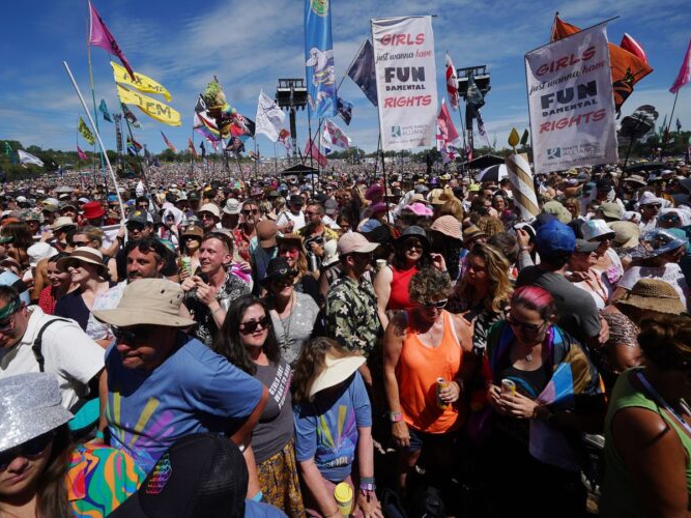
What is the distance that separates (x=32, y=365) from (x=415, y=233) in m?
3.15

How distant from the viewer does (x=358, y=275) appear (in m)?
3.53

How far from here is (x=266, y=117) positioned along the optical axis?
539 inches

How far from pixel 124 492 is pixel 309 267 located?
407 centimetres

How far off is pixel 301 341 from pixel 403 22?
4766mm

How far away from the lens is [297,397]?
7.71 feet

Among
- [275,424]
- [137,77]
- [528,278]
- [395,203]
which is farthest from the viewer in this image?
[395,203]

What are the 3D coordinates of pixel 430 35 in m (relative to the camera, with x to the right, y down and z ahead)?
(1.19, -3.20, 5.43)

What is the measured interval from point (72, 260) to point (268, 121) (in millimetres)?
11554

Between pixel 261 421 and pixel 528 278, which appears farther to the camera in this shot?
pixel 528 278

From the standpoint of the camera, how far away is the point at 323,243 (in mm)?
5261

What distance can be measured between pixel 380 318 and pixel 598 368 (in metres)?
1.63

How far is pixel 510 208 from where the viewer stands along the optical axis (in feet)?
29.0

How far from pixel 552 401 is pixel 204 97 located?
14242 millimetres

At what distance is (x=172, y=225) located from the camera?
7.78 metres

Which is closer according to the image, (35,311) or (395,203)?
(35,311)

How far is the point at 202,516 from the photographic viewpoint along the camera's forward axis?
109 centimetres

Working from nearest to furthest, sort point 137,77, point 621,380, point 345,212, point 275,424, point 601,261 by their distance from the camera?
1. point 621,380
2. point 275,424
3. point 601,261
4. point 137,77
5. point 345,212

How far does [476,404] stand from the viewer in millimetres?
2822

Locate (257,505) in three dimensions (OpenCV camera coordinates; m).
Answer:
(-0.35, 0.95, 1.41)

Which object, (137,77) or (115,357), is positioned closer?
(115,357)

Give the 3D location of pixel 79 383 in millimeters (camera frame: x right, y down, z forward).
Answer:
(-1755, 822, 2291)

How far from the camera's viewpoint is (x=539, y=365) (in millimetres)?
2391
